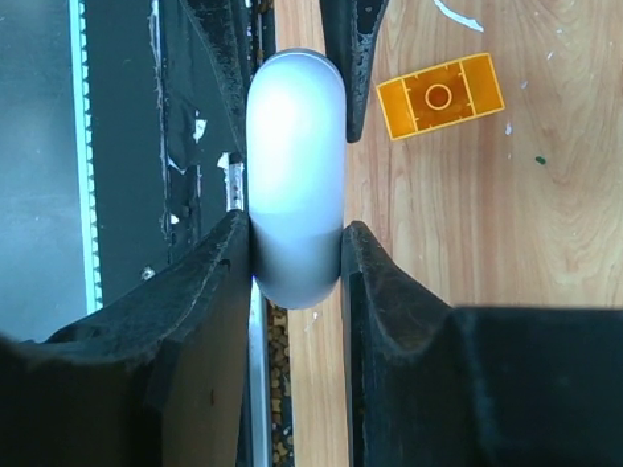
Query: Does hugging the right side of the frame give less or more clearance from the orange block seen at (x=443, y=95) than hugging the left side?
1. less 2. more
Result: 1
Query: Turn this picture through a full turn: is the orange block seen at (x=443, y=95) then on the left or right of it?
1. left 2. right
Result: 2
